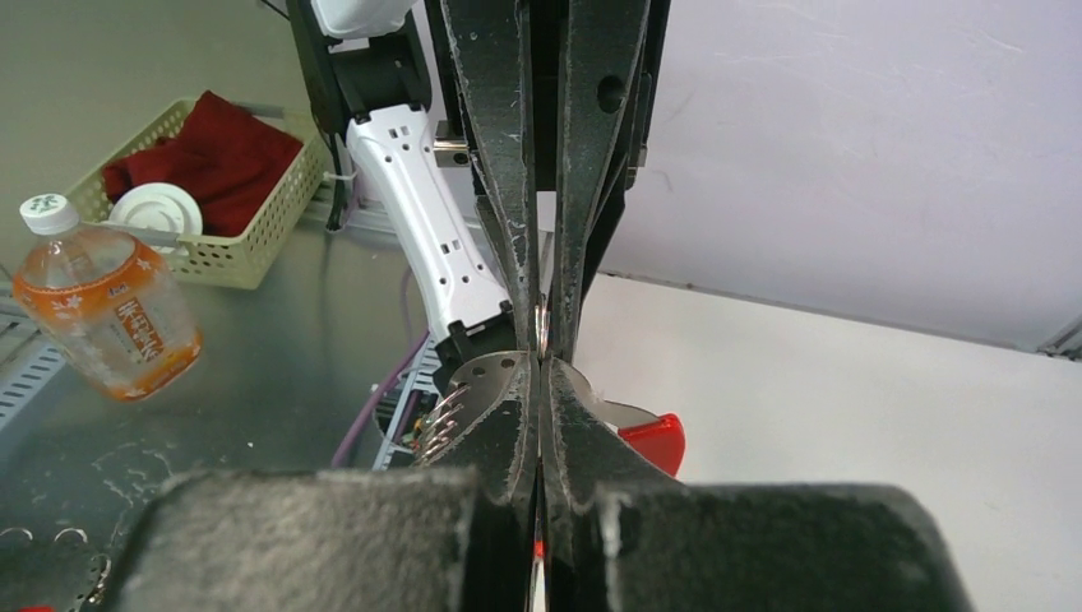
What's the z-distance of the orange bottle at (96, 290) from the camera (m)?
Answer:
I'd estimate 0.434 m.
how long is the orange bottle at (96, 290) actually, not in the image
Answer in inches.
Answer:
Roughly 7.6 in at its longest.
